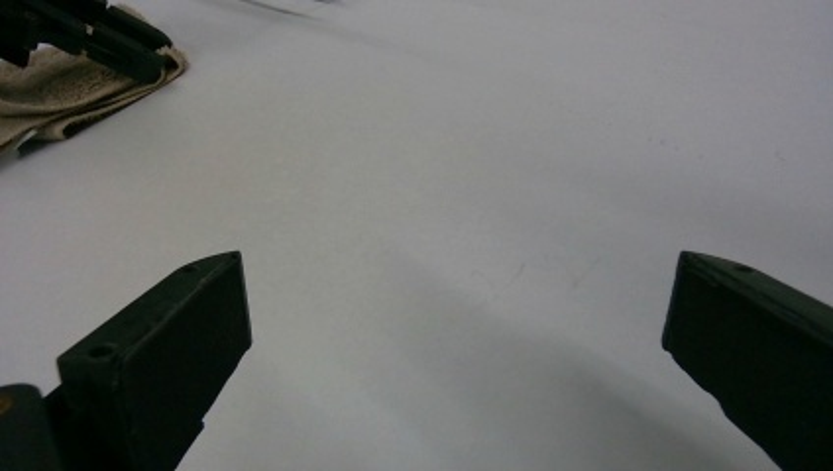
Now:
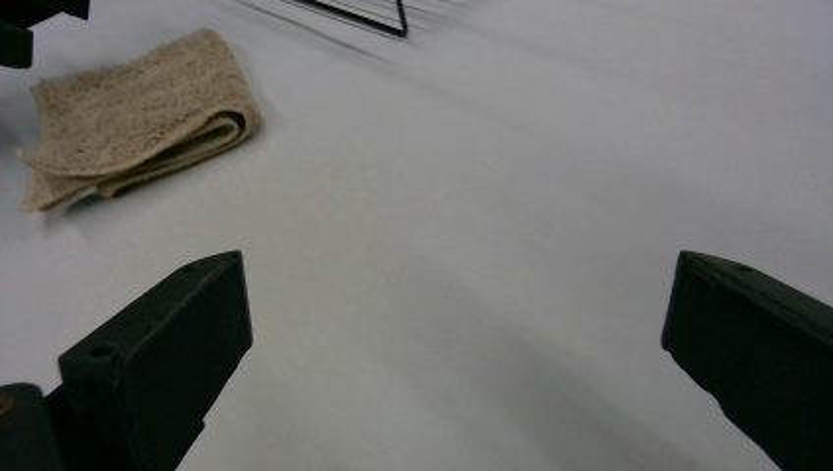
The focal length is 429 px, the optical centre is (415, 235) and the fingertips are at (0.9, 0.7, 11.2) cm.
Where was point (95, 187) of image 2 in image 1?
[37, 129]
